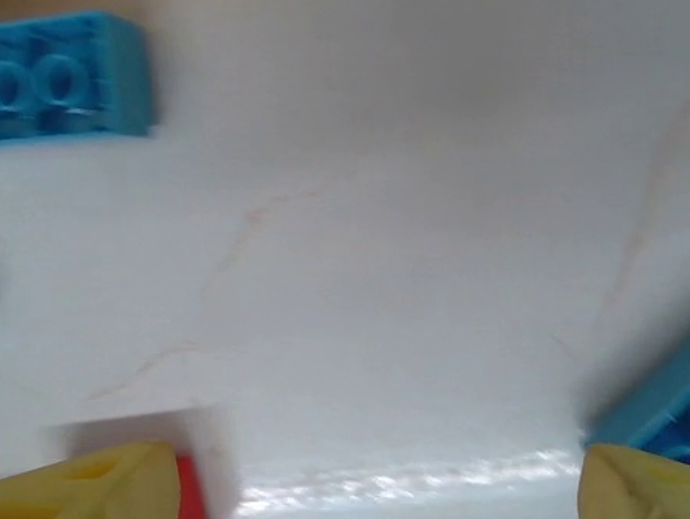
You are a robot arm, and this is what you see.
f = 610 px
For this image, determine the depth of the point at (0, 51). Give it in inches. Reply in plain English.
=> The distance from the camera to the point at (0, 51) is 6.6 in.
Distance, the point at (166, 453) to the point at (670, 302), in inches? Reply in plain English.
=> The actual distance between the point at (166, 453) and the point at (670, 302) is close to 5.2 in.
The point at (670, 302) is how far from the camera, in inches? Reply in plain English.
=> The camera depth at the point at (670, 302) is 6.2 in.
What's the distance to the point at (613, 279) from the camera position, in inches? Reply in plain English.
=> The distance between the camera and the point at (613, 279) comes out to 6.3 in.
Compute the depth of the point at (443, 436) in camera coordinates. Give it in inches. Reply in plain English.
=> The camera depth at the point at (443, 436) is 7.0 in.
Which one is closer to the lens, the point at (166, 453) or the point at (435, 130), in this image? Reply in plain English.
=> Looking at the point at (166, 453) and the point at (435, 130), the camera sits closer to the point at (166, 453).
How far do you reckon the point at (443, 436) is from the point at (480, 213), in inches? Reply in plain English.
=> A string stretched from the point at (443, 436) to the point at (480, 213) would measure 2.6 in.
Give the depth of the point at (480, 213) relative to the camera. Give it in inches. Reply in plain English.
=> Along the camera's viewing axis, the point at (480, 213) is 6.5 in out.
